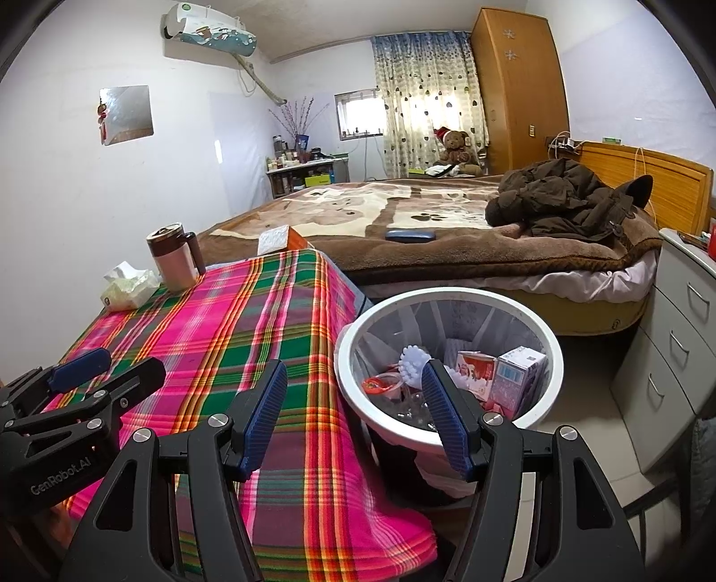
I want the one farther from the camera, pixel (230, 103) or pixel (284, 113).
Pixel (284, 113), it's more distant.
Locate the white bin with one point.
(448, 354)
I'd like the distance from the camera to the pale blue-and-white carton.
The depth is 0.22 m.
